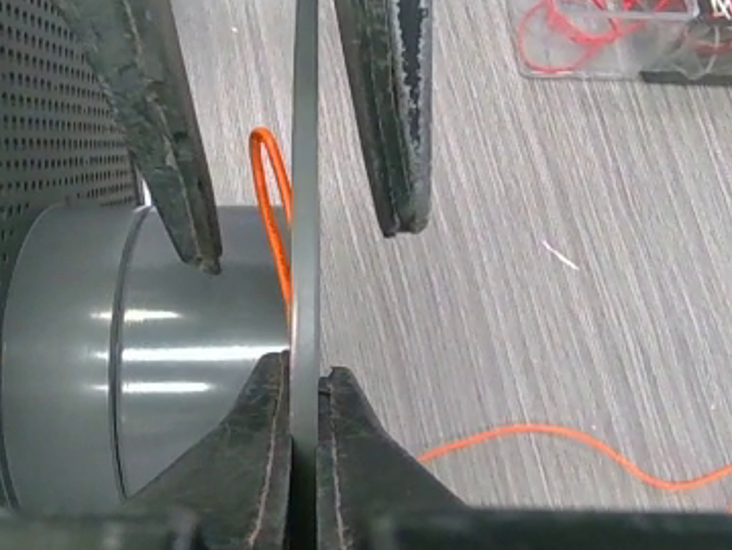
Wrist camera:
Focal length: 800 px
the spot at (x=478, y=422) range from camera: 40 cm.
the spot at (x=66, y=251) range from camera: 17 cm.
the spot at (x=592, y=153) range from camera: 47 cm.
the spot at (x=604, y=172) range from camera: 47 cm.
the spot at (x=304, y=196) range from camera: 12 cm.
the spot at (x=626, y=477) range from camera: 41 cm.
